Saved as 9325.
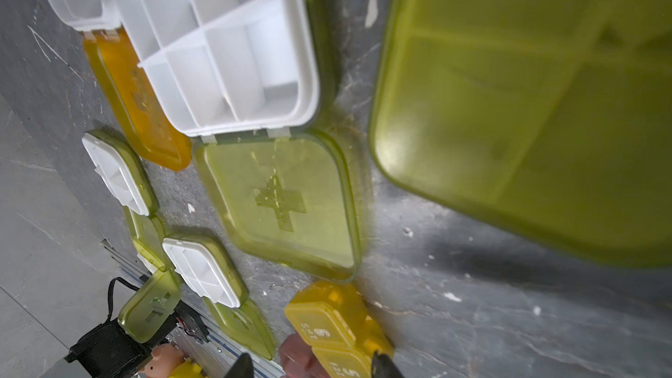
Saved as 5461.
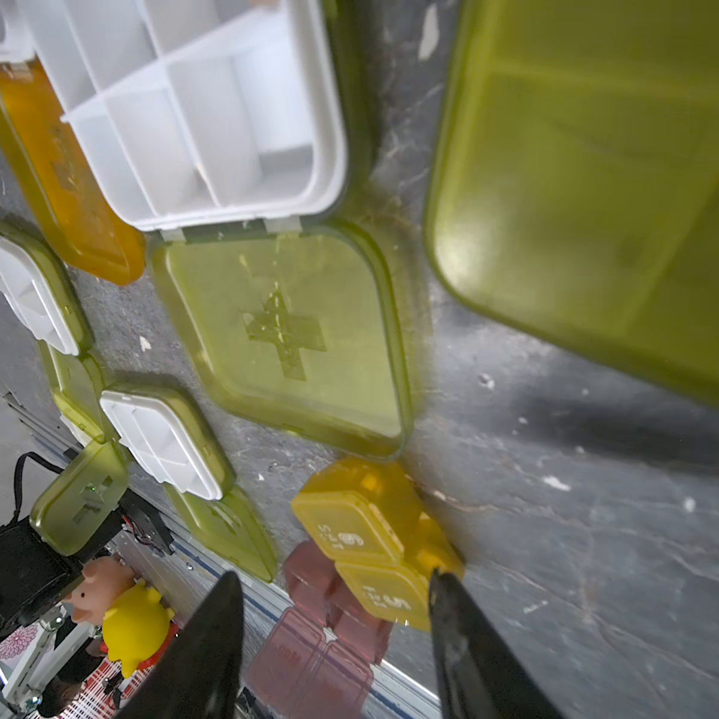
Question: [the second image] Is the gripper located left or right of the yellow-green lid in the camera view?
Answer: right

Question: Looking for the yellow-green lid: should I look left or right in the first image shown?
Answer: left

